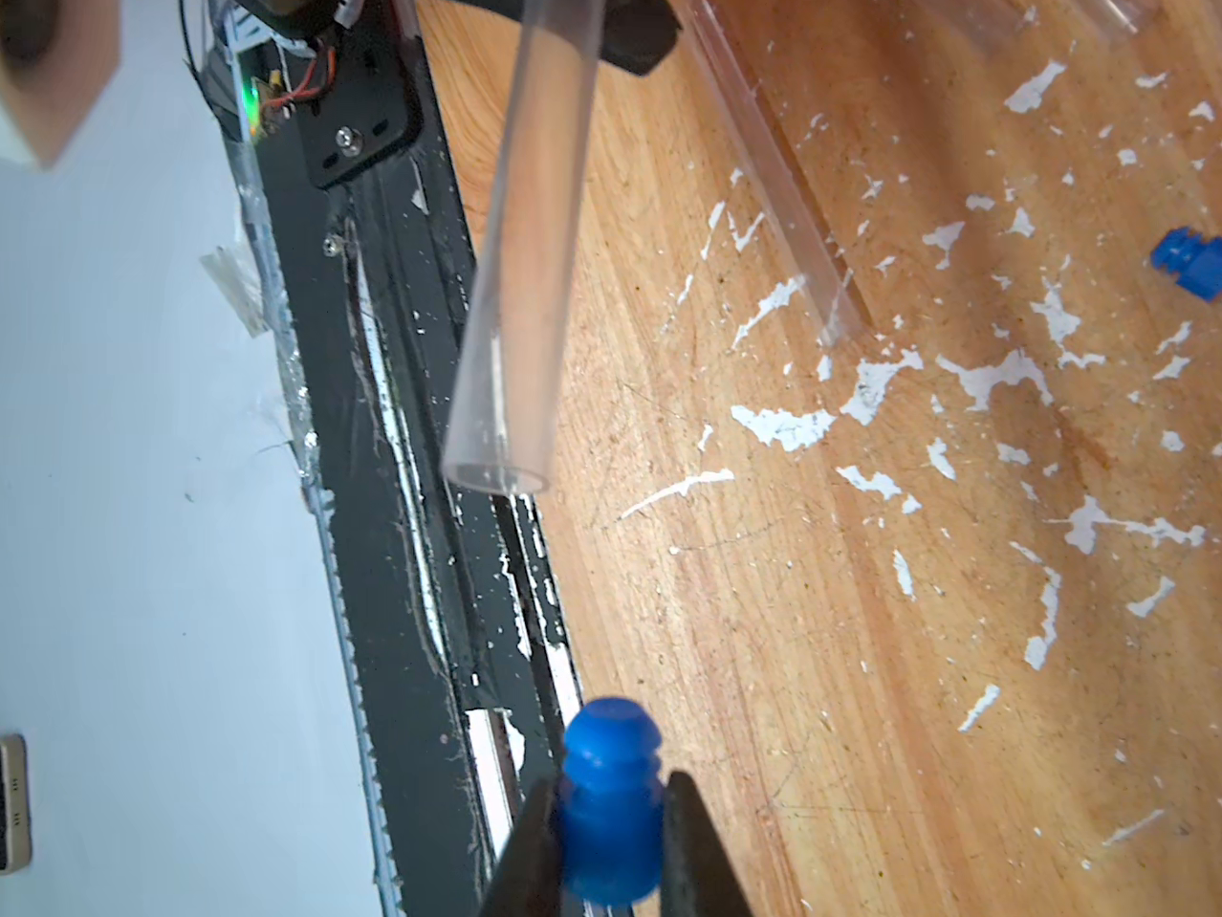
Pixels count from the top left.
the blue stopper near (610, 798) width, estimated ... 1.4 centimetres.
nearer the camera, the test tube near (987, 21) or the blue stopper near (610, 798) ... The blue stopper.
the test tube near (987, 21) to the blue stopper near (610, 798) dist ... 27.4 centimetres.
